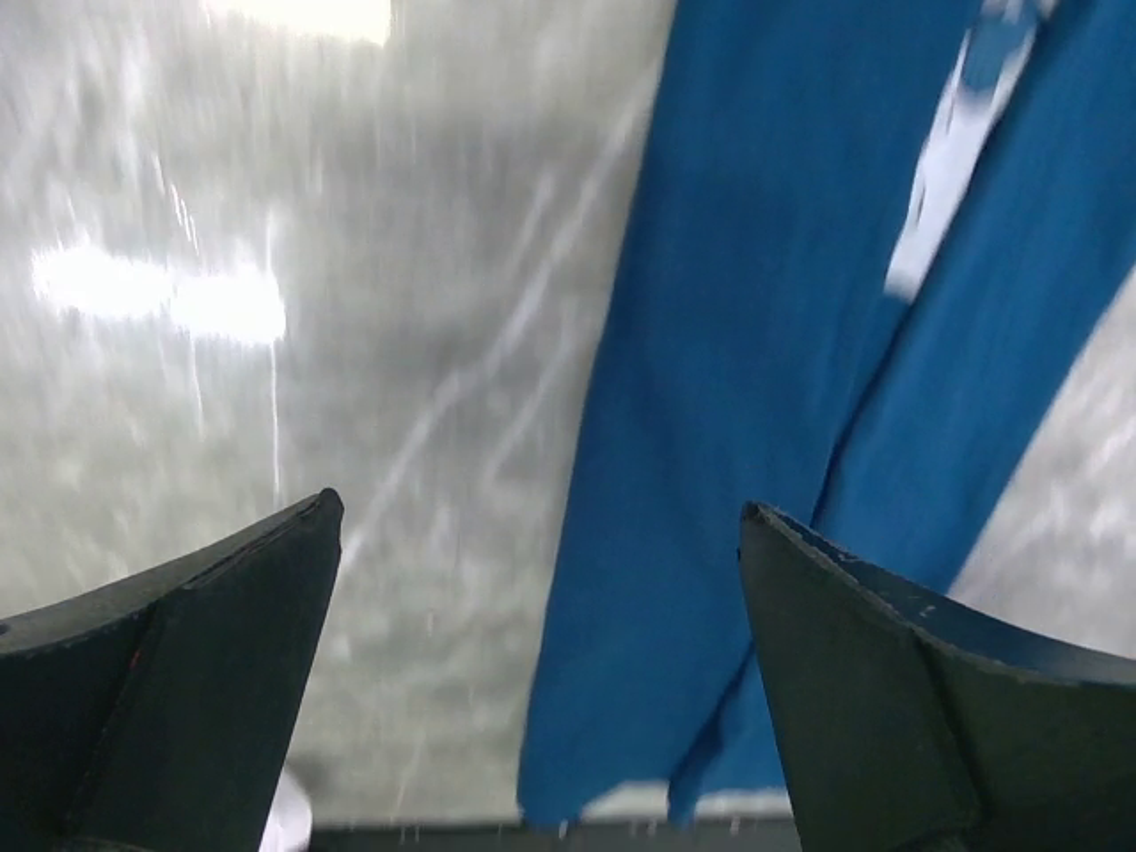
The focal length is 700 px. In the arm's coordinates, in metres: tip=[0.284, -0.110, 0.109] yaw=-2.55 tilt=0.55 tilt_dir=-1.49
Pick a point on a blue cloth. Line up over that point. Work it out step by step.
Blue cloth: pixel (758, 373)
Going straight down, the gripper lands at: (468, 369)
Error right in the image: about 0.107 m
Error up in the image: about -0.007 m
Image right, in the arm's axes = (cos(yaw), sin(yaw)) = (cos(-2.55), sin(-2.55)) = (-0.830, -0.558)
Image up, in the arm's axes = (-sin(yaw), cos(yaw)) = (0.558, -0.830)
Move = error right * image right + error up * image up = 0.107 * (-0.830, -0.558) + (-0.007) * (0.558, -0.830) = (-0.093, -0.054) m
Target = tip + move = (0.284, -0.110) + (-0.093, -0.054) = (0.191, -0.164) m
Distance to move = sqrt((-0.093)^2 + (-0.054)^2) = 0.108 m
Lined up before moving (within 0.02 m)? 0.108 >= 0.02, so no
